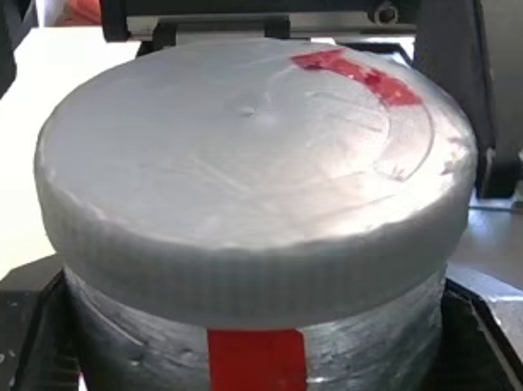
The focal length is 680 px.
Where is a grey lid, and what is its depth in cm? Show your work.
Position in the image: (231, 185)
Edges: (38, 184), (470, 184)
Apparent span = 470 - 38 = 432 px
Physical span ~ 4.3 cm
Depth = focal length * physical span / apparent span = 680 * 4.3 / 432 = 6.8 cm
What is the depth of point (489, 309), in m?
0.073
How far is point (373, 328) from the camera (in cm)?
6.6
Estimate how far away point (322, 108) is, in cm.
7.5
